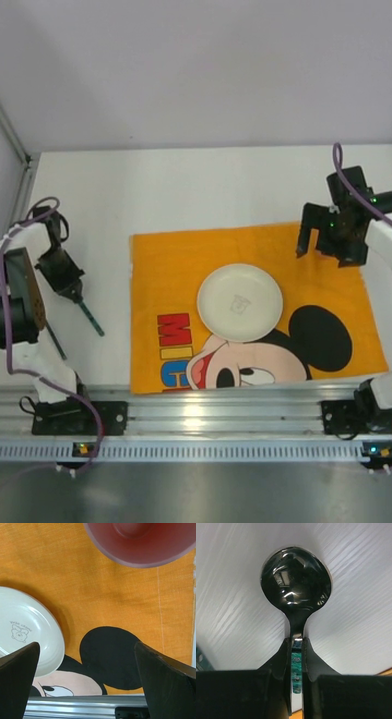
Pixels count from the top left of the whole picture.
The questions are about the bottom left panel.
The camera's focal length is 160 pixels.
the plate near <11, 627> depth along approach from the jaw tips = 11.0 cm
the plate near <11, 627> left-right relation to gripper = left
